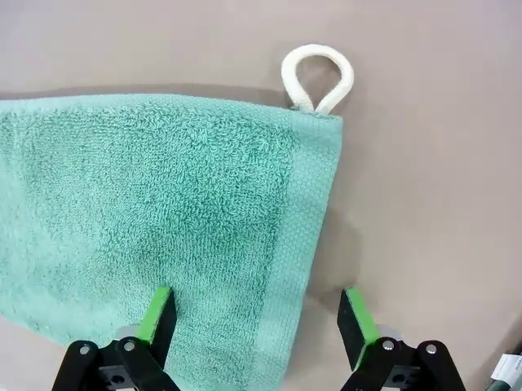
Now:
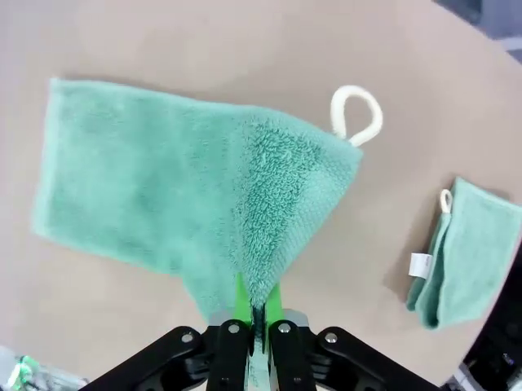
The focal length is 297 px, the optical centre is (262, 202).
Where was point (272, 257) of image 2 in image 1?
moved
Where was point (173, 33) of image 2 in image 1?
[106, 14]
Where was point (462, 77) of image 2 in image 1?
out of view
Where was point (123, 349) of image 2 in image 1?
out of view
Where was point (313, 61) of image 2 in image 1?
[395, 50]
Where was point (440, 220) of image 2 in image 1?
out of view
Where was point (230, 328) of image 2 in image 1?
on the gripper
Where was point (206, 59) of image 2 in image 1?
[165, 54]
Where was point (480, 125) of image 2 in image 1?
out of view
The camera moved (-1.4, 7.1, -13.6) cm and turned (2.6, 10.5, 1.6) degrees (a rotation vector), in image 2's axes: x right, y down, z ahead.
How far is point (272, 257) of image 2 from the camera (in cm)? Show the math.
Same point in image 1: it moved, so can't triangulate
Depth by eye ≈ 12.6 cm
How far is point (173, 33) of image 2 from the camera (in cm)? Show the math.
Same point in image 1: (106, 14)
Lens distortion: too large to triangulate
Depth by eye ≈ 23.1 cm
